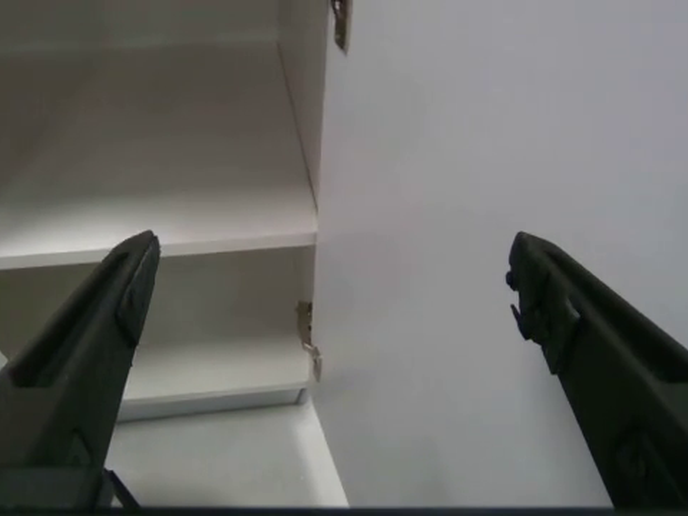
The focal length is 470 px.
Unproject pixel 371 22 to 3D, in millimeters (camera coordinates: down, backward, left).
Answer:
(-125, -249, -14)

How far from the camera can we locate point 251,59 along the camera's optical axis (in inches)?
26.15

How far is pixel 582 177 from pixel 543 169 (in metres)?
0.015

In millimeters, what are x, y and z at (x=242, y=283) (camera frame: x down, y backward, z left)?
(40, -725, 162)

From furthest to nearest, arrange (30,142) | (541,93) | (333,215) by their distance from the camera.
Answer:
(30,142) > (333,215) > (541,93)

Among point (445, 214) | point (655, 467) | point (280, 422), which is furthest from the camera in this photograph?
point (280, 422)

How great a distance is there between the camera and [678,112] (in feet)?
0.362

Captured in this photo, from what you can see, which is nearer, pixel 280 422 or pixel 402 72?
pixel 402 72

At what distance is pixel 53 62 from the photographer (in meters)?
0.620

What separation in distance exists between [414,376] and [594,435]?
194mm

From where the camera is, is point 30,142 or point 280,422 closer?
point 30,142

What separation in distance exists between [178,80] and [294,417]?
0.524 m

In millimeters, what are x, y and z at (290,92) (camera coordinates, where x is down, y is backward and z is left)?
(-217, -608, 73)

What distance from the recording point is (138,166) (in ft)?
1.644

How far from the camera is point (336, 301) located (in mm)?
434

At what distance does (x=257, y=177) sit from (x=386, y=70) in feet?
0.928

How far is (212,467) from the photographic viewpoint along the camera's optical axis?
2.194ft

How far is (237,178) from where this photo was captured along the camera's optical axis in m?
0.497

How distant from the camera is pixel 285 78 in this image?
2.094ft

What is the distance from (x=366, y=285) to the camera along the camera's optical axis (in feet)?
1.118

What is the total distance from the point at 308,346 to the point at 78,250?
0.279 metres

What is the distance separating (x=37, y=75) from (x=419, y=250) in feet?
2.051

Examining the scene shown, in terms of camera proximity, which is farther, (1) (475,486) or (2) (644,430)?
(1) (475,486)
